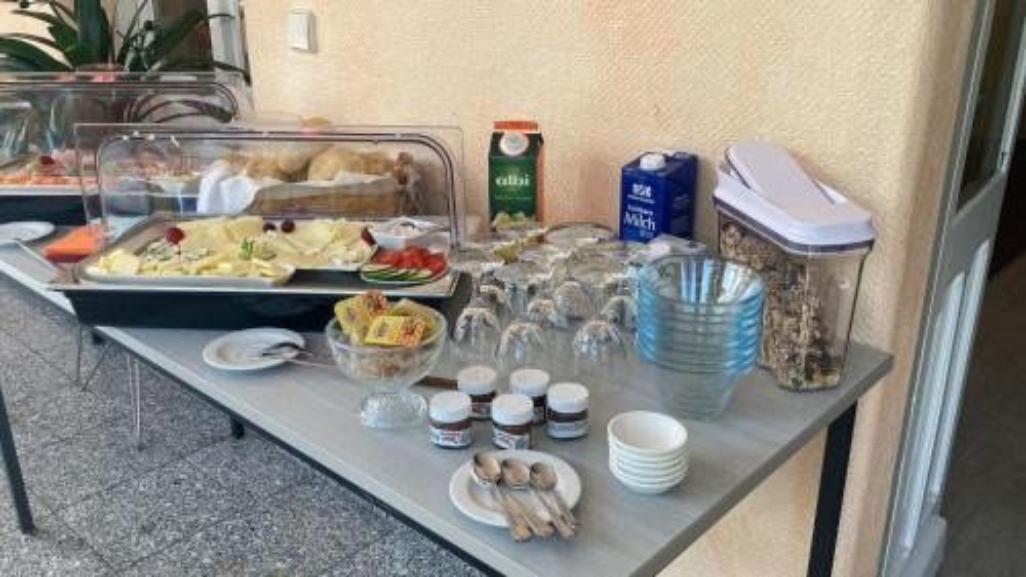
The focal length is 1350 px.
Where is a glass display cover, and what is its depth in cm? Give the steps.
Pixel: (273, 171)
Opposite edges: (85, 171), (458, 175)
Size in the image = sqrt((458 - 85)^2 + (175 - 171)^2) = 373 px
Real size ≈ 53.4 cm
Distance from the camera = focal length * real size / size in the image = 1350 * 53.4 / 373 = 193.3 cm
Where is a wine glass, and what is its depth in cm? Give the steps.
Pixel: (598, 329)
Opposite edges: (596, 255), (602, 391)
Size in the image = sqrt((602 - 596)^2 + (391 - 255)^2) = 136 px
Real size ≈ 15.2 cm
Distance from the camera = focal length * real size / size in the image = 1350 * 15.2 / 136 = 150.9 cm
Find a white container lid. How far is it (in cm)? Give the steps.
Pixel: (788, 202)
Opposite edges: (721, 167), (871, 247)
Size in the image = sqrt((871 - 721)^2 + (247 - 167)^2) = 170 px
Real size ≈ 18.7 cm
Distance from the camera = focal length * real size / size in the image = 1350 * 18.7 / 170 = 148.5 cm
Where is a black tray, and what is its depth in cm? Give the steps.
Pixel: (224, 309)
Opposite edges: (76, 309), (466, 300)
Size in the image = sqrt((466 - 76)^2 + (309 - 300)^2) = 390 px
Real size ≈ 46.7 cm
Distance from the camera = focal length * real size / size in the image = 1350 * 46.7 / 390 = 161.7 cm
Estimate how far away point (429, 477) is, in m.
1.336
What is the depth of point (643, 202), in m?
1.668
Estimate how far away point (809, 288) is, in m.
1.493
